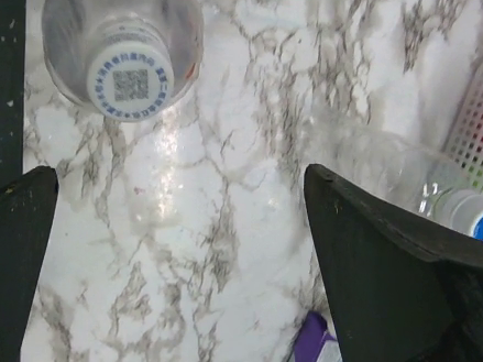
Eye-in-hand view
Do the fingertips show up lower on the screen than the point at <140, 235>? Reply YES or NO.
NO
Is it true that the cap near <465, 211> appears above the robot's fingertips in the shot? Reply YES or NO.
NO
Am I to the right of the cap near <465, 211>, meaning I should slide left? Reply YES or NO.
NO
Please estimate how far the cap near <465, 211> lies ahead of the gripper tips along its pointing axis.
approximately 3.8 centimetres
